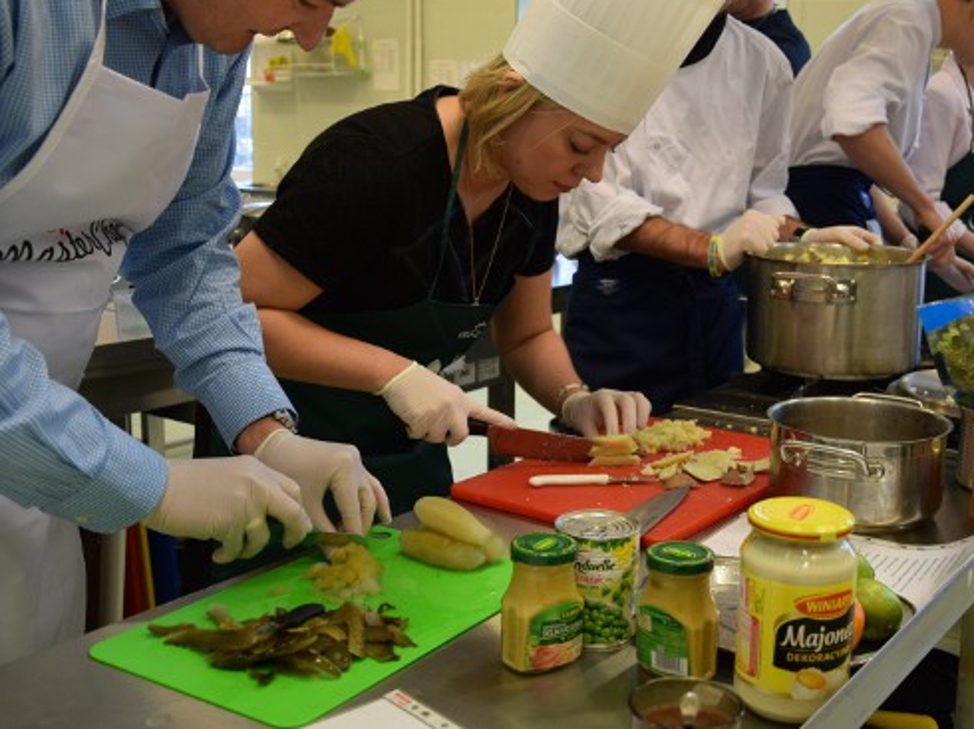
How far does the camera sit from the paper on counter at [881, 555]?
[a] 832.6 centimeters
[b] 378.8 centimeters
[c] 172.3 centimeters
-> [c] 172.3 centimeters
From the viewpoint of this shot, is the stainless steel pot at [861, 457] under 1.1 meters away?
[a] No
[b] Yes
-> [a] No
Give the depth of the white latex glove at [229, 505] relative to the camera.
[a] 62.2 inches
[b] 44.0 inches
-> [a] 62.2 inches
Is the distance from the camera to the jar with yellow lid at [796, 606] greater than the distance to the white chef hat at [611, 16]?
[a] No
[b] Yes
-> [a] No
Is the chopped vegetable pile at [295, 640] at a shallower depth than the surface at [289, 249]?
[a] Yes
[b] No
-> [a] Yes
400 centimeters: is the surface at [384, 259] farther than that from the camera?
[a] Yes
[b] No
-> [b] No
